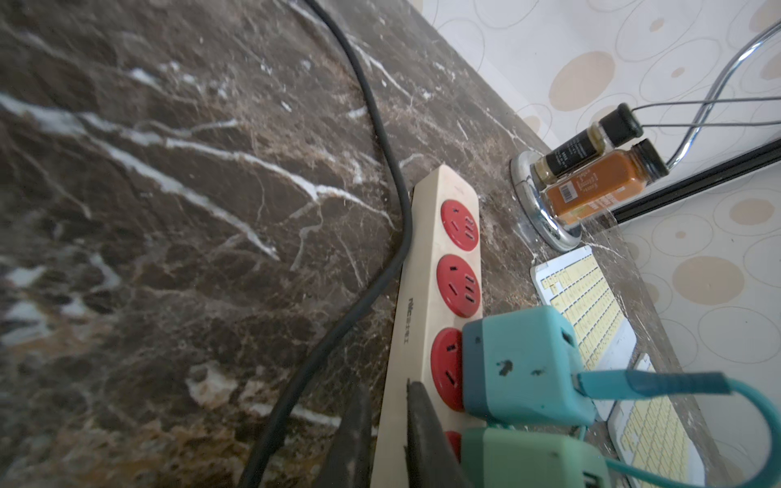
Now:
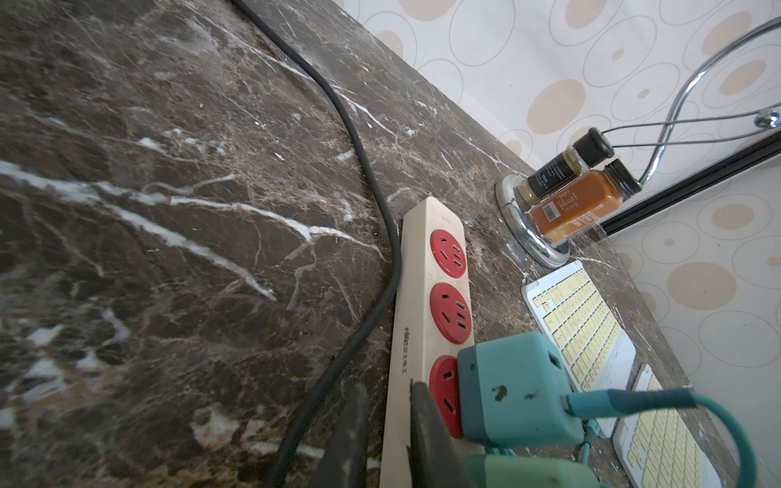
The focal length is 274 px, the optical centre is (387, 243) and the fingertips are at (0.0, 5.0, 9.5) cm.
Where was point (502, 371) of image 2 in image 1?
[510, 345]
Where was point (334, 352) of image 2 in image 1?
[337, 318]
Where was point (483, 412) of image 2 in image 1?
[486, 386]
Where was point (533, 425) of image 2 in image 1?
[538, 402]
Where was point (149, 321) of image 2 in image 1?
[141, 270]
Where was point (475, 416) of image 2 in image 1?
[477, 390]
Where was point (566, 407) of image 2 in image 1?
[576, 386]
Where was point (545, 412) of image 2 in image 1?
[552, 389]
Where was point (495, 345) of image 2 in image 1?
[504, 319]
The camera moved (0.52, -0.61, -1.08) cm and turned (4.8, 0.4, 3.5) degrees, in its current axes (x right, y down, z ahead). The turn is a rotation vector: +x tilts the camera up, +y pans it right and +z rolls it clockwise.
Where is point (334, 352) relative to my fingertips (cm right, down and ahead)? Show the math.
Same point in image 1: (337, 318)
Lens distortion: small
With the camera's turn undone = (337, 318) rotated by (-4.8, -0.4, -3.5) degrees = (339, 347)
Shift in x = 339 − 334 = 5 px, too small to triangulate
Depth ≈ 14.9 cm
Right of the camera ≈ -2.9 cm
Down from the camera ≈ 5.6 cm
From the fingertips = (right, down, depth) − fingertips = (-2.9, 5.6, 14.9) − (0.0, 5.0, 9.5) = (-2.9, 0.6, 5.4) cm
Would the fingertips close on that exact spot? no
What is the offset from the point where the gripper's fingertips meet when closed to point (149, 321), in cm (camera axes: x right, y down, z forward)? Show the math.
Same point in image 1: (141, 270)
Lens distortion: small
With the camera's turn undone = (141, 270) rotated by (-4.8, -0.4, -3.5) degrees = (137, 309)
Shift in x = 137 − 149 = -12 px
Pixels from centre = 137 − 387 = -250 px
Depth = (focal length × move right − pixels from centre × move ahead) ÷ shift = (274 × 0.52 − (-250) × (-1.08)) ÷ (-12) = (142.48 − 270) ÷ (-12) = -127.52 ÷ (-12) = 10.6 cm
Right of the camera ≈ -9.2 cm
Down from the camera ≈ 2.8 cm
From the fingertips = (right, down, depth) − fingertips = (-9.2, 2.8, 10.6) − (0.0, 5.0, 9.5) = (-9.2, -2.2, 1.1) cm
Would the fingertips close on that exact spot? no
